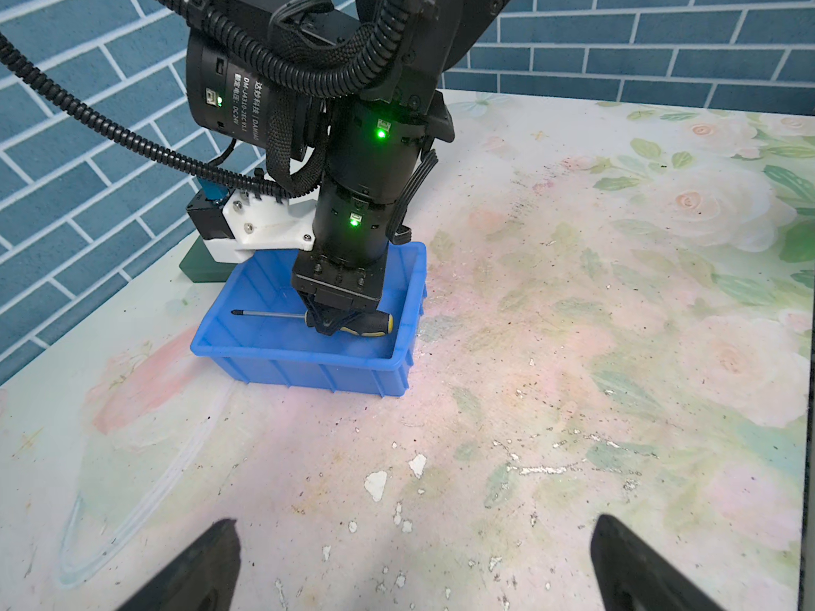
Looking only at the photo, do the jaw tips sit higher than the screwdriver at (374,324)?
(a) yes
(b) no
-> b
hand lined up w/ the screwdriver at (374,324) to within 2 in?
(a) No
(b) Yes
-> a
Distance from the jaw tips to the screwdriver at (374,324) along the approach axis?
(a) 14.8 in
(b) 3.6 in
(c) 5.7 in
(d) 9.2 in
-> d
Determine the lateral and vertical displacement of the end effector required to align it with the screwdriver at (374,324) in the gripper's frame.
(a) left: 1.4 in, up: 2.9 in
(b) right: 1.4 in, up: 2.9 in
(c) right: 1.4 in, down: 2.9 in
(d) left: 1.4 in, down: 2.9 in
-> d
